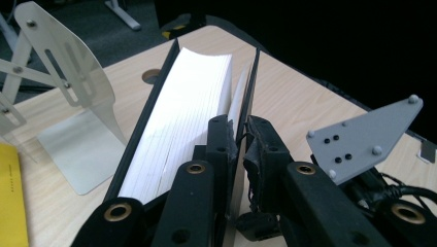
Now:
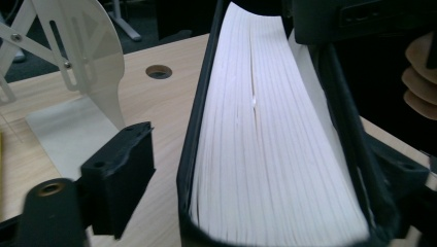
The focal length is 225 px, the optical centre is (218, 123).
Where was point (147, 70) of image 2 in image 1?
[144, 75]
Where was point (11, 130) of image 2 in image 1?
[26, 149]
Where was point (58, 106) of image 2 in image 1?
[64, 122]
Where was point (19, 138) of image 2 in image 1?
[33, 157]
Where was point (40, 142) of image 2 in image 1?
[52, 159]
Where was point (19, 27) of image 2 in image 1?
[18, 60]
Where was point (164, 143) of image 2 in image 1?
hidden
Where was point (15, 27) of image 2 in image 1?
[15, 60]
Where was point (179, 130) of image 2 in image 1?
hidden
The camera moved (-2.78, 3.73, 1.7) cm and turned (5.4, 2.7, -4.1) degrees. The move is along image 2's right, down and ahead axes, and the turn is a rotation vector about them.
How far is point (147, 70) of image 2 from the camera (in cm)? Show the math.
In image 1: (144, 75)
Lens distortion: small
Without the rotation = (144, 75) rotated by (-5.4, -2.7, 4.1) degrees = (136, 91)
Parallax in y = 91 - 70 = 21 px
Pixels from centre = 91 - 123 = -32 px
Depth = (focal length * move down - pixels from centre * move ahead) / parallax = (225 * 3.73 - (-32) * 1.7) / 21 = (839.25 - (-54.4)) / 21 = 893.65 / 21 = 42.6 cm
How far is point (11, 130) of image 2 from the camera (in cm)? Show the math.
In image 1: (26, 149)
Lens distortion: small
Without the rotation = (26, 149) rotated by (-5.4, -2.7, 4.1) degrees = (2, 157)
Parallax in y = 157 - 130 = 27 px
Pixels from centre = 157 - 123 = 34 px
Depth = (focal length * move down - pixels from centre * move ahead) / parallax = (225 * 3.73 - 34 * 1.7) / 27 = (839.25 - 57.8) / 27 = 781.45 / 27 = 28.9 cm
